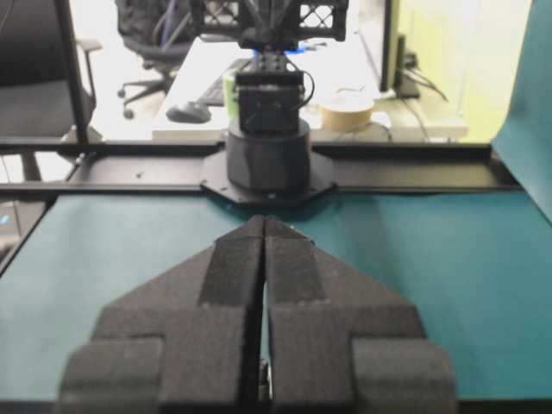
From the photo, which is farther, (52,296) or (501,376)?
(52,296)

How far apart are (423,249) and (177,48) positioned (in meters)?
2.588

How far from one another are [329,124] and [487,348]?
0.602 meters

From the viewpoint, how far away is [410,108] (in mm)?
1123

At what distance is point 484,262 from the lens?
2.067 ft

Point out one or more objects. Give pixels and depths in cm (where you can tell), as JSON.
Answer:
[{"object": "white desk", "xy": [208, 82]}, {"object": "office chair", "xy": [146, 35], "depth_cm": 301.2}]

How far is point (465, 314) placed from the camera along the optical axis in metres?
0.552

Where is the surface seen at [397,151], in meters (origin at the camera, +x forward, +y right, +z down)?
(0.879, 0.195, -0.100)

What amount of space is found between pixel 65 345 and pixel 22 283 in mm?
120

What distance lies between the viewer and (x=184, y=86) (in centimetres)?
123.4

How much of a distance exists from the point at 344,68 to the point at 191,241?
826mm

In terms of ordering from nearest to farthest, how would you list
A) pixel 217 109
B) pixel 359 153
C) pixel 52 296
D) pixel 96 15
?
pixel 52 296 → pixel 359 153 → pixel 217 109 → pixel 96 15

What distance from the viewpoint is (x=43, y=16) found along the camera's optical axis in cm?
190.2

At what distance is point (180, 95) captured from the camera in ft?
3.889

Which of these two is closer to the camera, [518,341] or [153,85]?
[518,341]

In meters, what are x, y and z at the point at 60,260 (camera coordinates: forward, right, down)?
(0.635, -0.240, 0.051)

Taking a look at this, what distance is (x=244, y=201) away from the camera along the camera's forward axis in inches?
27.78

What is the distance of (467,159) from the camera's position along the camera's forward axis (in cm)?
87.3
